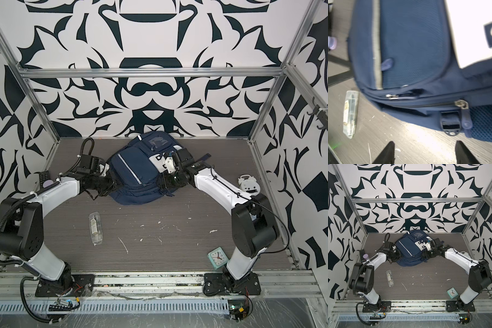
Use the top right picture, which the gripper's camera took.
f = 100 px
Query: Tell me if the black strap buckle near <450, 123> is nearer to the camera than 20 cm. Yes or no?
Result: yes
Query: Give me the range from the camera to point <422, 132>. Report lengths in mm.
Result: 231 mm
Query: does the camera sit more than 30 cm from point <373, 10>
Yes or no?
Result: no
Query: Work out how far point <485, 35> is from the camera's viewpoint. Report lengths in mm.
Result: 96 mm
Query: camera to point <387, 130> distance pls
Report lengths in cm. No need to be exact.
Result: 29 cm
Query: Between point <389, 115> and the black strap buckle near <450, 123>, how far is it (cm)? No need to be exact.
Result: 19 cm
